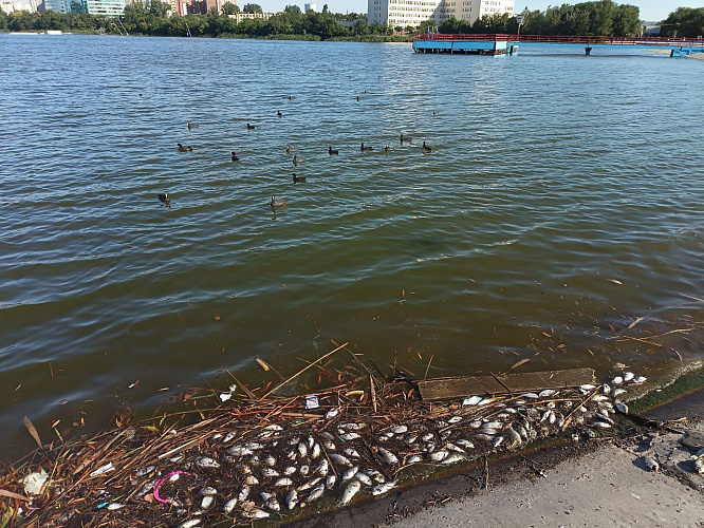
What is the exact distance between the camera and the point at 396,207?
1450cm

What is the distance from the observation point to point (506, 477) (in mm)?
5383

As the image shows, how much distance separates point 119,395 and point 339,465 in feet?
13.1

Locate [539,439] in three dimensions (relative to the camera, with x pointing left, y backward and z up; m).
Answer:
(-2.65, -6.05, -2.49)

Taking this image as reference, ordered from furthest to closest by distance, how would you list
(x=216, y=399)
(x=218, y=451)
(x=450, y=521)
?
(x=216, y=399) → (x=218, y=451) → (x=450, y=521)

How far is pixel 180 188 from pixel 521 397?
13.3 metres

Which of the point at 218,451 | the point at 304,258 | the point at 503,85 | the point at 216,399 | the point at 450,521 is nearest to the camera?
the point at 450,521

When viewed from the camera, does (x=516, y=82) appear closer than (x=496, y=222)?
No

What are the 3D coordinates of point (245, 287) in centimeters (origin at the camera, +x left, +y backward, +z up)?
(251, -1011, -56)

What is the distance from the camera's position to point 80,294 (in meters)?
9.70

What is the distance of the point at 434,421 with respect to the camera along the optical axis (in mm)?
6328

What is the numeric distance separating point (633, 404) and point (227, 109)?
29.2 m

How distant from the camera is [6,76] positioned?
42.3m

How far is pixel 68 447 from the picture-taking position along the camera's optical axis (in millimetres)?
6105

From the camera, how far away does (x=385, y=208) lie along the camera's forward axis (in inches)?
567

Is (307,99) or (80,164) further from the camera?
(307,99)

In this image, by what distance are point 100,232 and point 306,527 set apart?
10.8 meters

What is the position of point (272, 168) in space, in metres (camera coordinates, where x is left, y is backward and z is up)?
(3.31, -17.73, 3.97)

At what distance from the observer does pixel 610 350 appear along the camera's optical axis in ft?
26.2

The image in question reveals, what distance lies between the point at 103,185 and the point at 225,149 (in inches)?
237

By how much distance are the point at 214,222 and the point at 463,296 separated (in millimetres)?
7855

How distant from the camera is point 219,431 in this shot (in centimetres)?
622

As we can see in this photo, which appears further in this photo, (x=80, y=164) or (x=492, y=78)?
(x=492, y=78)
